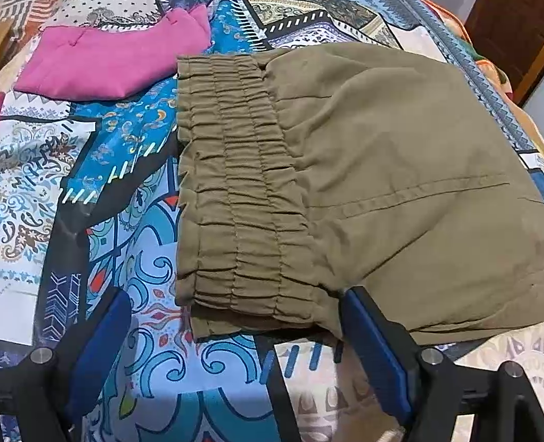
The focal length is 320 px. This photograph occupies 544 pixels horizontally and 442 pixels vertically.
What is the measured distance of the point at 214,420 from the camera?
10.3cm

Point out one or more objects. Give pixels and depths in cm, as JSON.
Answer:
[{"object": "patterned bedspread", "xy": [151, 371], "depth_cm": 11.8}]

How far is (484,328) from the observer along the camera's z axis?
0.386ft

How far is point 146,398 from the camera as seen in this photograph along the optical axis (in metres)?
0.111

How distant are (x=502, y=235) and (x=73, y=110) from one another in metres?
0.395

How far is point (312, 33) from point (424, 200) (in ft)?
0.726

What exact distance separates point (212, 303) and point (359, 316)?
0.051 meters

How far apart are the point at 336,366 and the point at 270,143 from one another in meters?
0.100

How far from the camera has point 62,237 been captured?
0.656ft

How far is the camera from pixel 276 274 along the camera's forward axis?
0.363 ft

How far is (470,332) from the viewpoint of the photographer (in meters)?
0.117

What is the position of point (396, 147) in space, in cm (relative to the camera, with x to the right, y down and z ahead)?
(6.5, -3.7, 15.0)

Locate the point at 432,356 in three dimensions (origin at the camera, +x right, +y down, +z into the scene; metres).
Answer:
(0.044, 0.037, 0.072)

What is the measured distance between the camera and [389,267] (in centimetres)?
12.5

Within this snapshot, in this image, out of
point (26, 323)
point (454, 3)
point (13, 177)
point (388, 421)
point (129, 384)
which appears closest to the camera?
point (388, 421)

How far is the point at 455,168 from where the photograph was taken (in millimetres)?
153

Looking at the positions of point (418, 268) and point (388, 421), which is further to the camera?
point (418, 268)

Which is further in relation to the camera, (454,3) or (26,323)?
(454,3)
